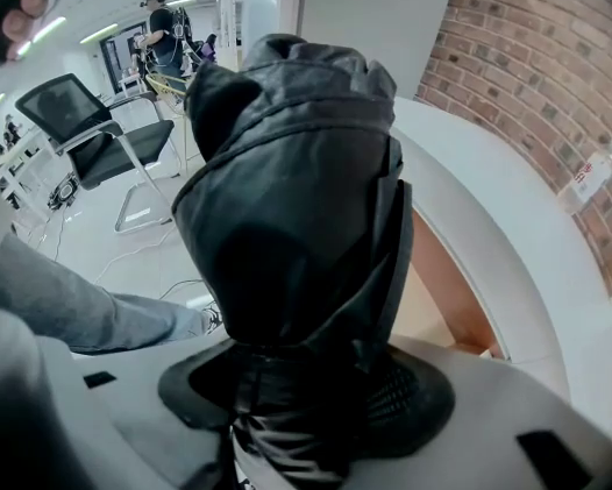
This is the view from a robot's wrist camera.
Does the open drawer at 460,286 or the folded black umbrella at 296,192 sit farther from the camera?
the open drawer
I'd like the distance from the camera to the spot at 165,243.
0.781 meters
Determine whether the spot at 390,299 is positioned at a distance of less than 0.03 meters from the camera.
no
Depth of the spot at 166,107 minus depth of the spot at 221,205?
0.686 meters
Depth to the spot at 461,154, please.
0.116 meters
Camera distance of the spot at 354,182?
0.063 meters
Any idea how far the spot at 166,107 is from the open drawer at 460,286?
1.504 meters
